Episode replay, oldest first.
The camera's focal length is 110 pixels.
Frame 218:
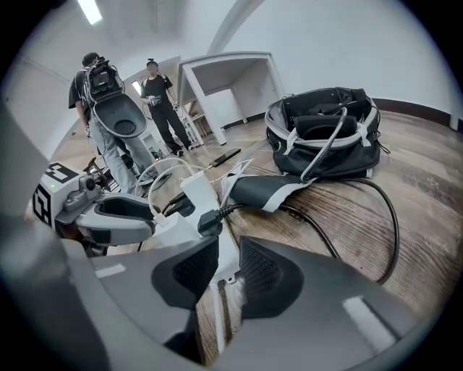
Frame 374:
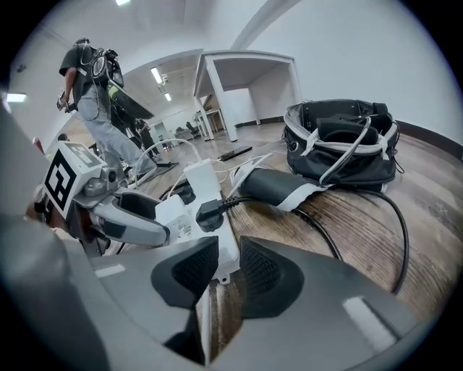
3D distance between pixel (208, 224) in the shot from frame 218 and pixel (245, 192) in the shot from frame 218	2.8 inches
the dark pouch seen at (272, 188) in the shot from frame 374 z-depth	4.4 inches
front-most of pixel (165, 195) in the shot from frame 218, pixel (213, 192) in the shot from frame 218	pixel (213, 192) in the shot from frame 218
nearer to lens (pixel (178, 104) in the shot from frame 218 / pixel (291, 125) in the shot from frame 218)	pixel (291, 125) in the shot from frame 218
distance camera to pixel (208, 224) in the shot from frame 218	5.8 inches
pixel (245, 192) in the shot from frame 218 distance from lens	5.5 inches
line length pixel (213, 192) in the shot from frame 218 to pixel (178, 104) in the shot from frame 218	71.0 inches
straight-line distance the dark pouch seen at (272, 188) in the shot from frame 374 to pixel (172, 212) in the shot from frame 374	5.3 inches
